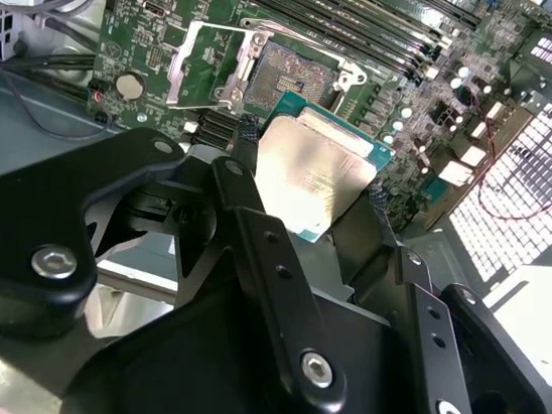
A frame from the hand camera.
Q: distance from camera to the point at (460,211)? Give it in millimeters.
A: 324 millimeters
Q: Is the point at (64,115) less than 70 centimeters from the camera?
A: yes
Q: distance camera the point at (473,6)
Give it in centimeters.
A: 27.0 centimeters
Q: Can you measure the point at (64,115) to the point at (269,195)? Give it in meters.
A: 0.243 meters
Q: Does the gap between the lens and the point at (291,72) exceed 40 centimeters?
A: no
